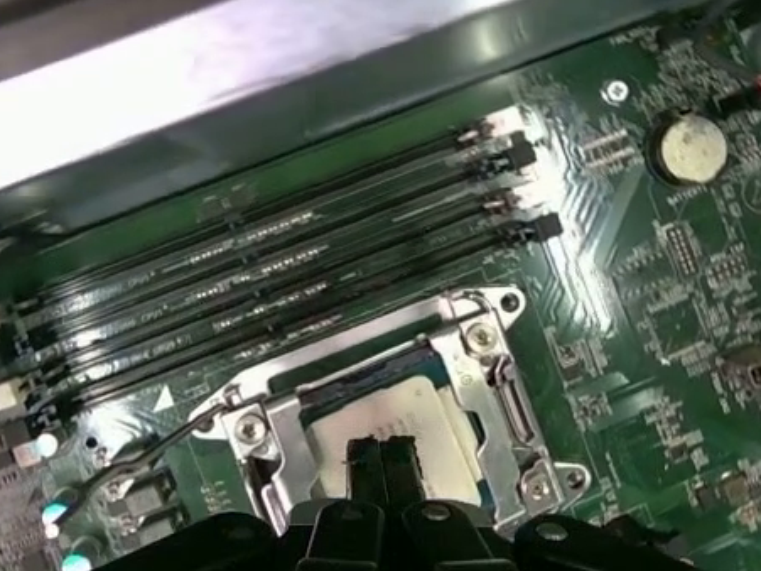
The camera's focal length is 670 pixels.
If the cpu is nudged a bit to the left in the camera view, does the horizontal gap between it and the round silver coin battery near <689, 146> shrink?
no
Going by the picture, should the round silver coin battery near <689, 146> be shifted left or right to make it more off-centre?
right
